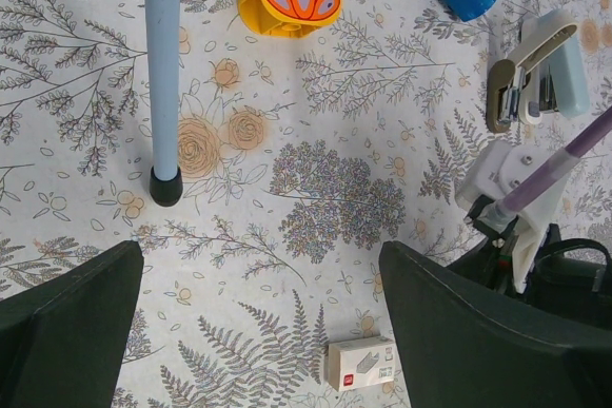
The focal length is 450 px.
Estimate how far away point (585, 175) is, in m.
0.515
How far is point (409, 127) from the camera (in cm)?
38.2
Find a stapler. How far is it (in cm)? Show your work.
Position in the image: (535, 80)
Edge pixels: (523, 22), (540, 122)
Size in pixels = √((540 − 523)² + (122 − 22)²) = 101 px
True size ≈ 10.4 cm
Depth = focal length × true size ÷ size in pixels = 450 × 10.4 ÷ 101 = 46.3 cm
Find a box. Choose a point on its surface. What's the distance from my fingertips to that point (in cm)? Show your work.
Where the fingertips would meet: pixel (263, 245), depth ≈ 14.9 cm
Box: pixel (361, 357), depth ≈ 34.0 cm
Forward = object depth − fingertip depth = 34.0 − 14.9 = 19.1 cm
Right of the fingertips ≈ 7.2 cm
Down from the fingertips ≈ 10.9 cm
Straight-line distance = √(forward² + right² + down²) = √(19.1² + 7.2² + 10.9²) = 23.1 cm
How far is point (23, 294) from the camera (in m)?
0.096
